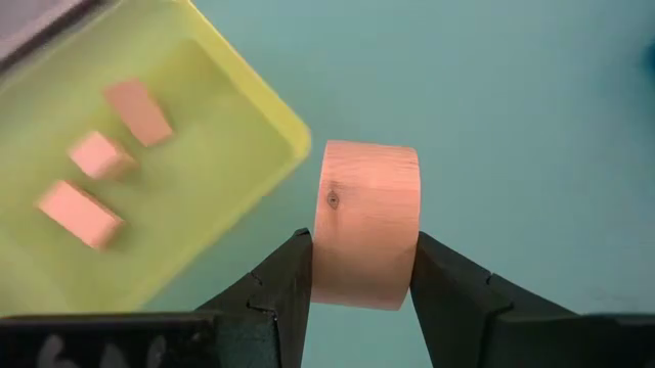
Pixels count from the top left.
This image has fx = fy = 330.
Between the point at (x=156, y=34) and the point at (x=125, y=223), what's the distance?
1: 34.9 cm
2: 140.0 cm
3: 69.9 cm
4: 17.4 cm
4
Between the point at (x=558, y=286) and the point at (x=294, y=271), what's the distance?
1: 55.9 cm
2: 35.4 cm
2
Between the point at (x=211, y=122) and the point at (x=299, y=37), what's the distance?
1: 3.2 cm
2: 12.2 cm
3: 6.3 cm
2
